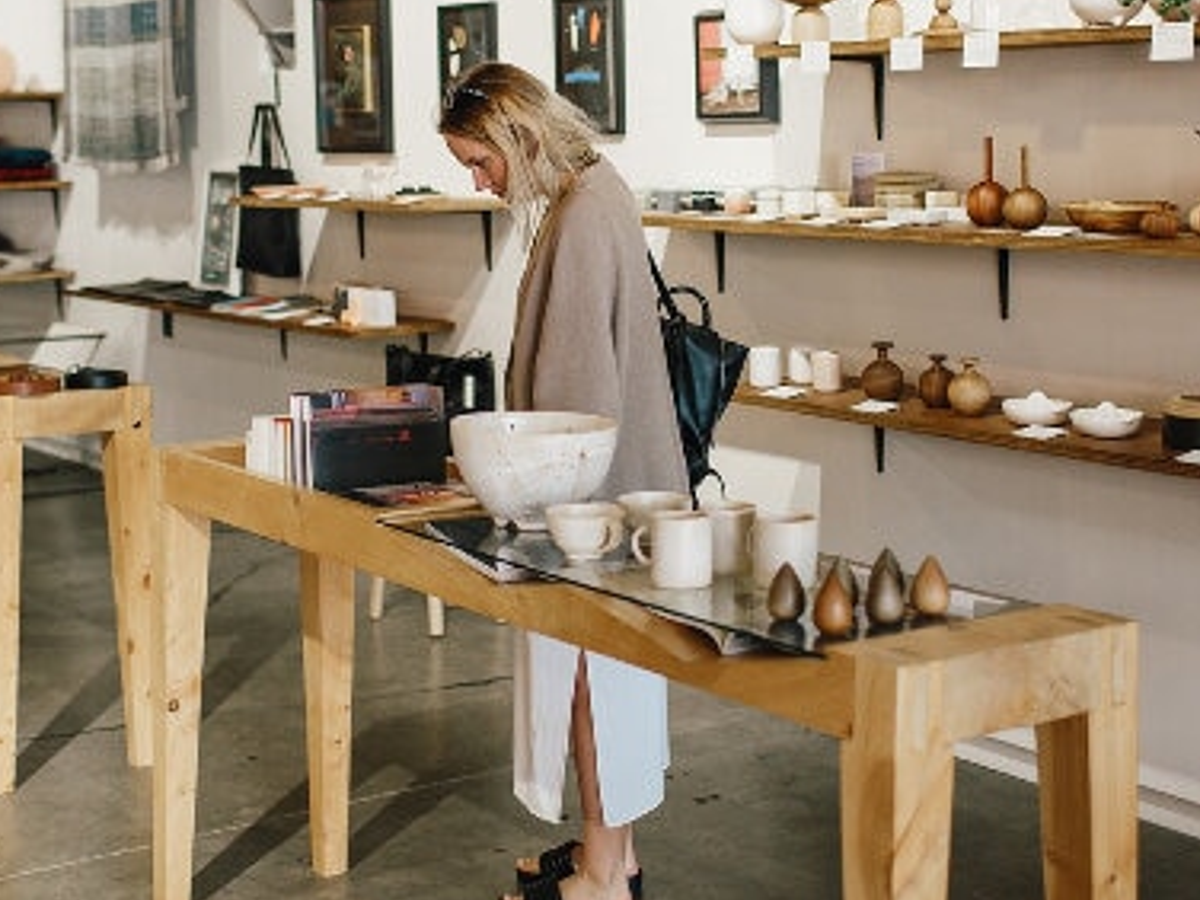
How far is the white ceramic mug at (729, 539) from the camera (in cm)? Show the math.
Endpoints: (723, 500), (736, 576)
True size ≈ 11.6 cm
Apparent size = sqrt((736 - 723)^2 + (576 - 500)^2) = 77 px
Focal length ≈ 2110 px
Distance from the camera = focal length * true size / apparent size = 2110 * 11.6 / 77 = 317.9 cm
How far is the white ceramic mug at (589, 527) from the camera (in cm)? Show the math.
Endpoints: (545, 526), (623, 526)
True size ≈ 12.1 cm
Apparent size = 623 - 545 = 78 px
Distance from the camera = focal length * true size / apparent size = 2110 * 12.1 / 78 = 327.3 cm
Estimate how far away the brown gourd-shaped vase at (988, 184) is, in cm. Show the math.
Endpoints: (991, 136), (982, 228)
True size ≈ 22.5 cm
Apparent size = sqrt((991 - 982)^2 + (228 - 136)^2) = 92 px
Distance from the camera = focal length * true size / apparent size = 2110 * 22.5 / 92 = 516.0 cm
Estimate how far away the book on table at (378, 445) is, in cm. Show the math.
Endpoints: (292, 444), (448, 434)
True size ≈ 29.7 cm
Apparent size = sqrt((448 - 292)^2 + (444 - 434)^2) = 156 px
Distance from the camera = focal length * true size / apparent size = 2110 * 29.7 / 156 = 401.7 cm
